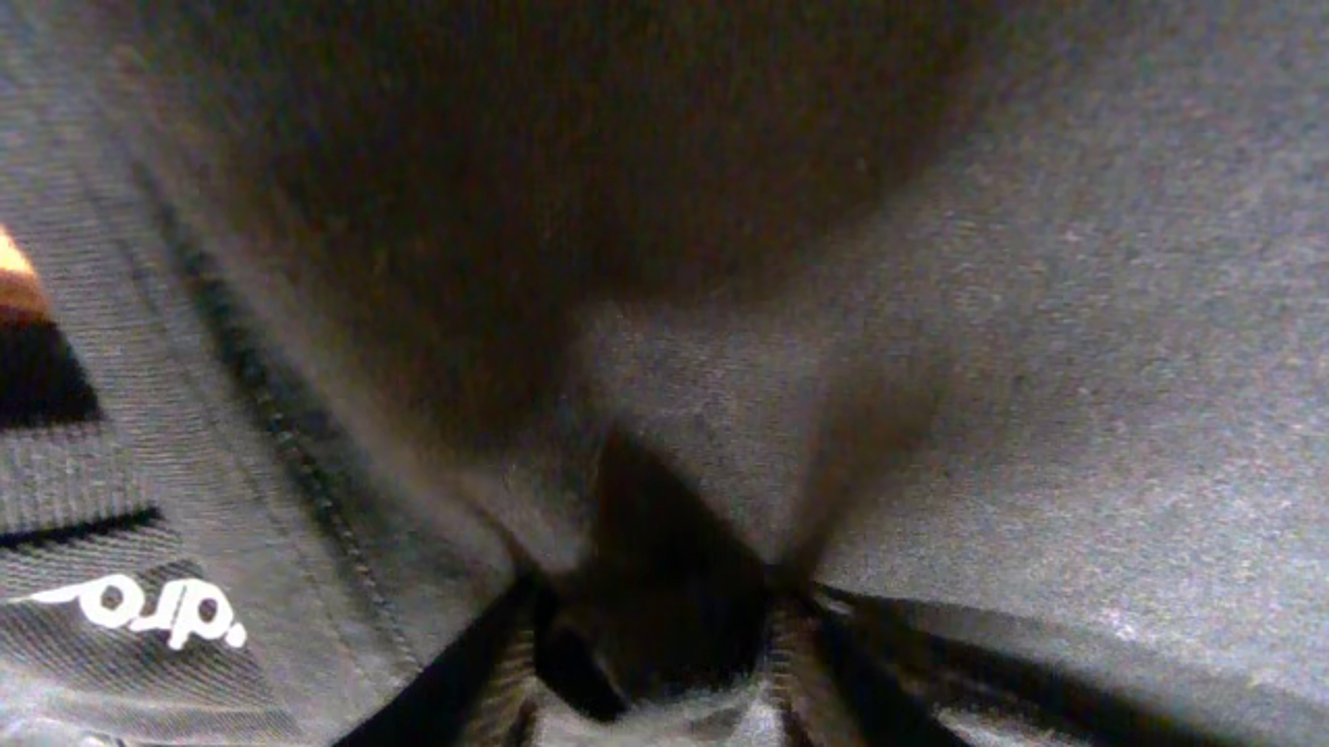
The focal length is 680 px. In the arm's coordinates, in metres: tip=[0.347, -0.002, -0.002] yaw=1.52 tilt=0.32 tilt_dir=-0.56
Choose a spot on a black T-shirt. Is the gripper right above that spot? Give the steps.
Black T-shirt: pixel (1082, 256)
Spot straight below the gripper: (660, 613)
Gap right in the picture ~ 0.034 m
Gap up in the picture ~ 0.059 m
Picture right, in the arm's axes = (cos(yaw), sin(yaw)) = (cos(1.52), sin(1.52)) = (0.051, 0.999)
Picture up, in the arm's axes = (-sin(yaw), cos(yaw)) = (-0.999, 0.051)
Move = gap right * picture right + gap up * picture up = 0.034 * (0.051, 0.999) + 0.059 * (-0.999, 0.051) = (-0.057, 0.037) m
Goal = tip + move = (0.347, -0.002) + (-0.057, 0.037) = (0.290, 0.035) m
Distance to move = sqrt((-0.057)**2 + 0.037**2) = 0.068 m
Lined up (within 0.02 m)? 0.068 >= 0.02, so no
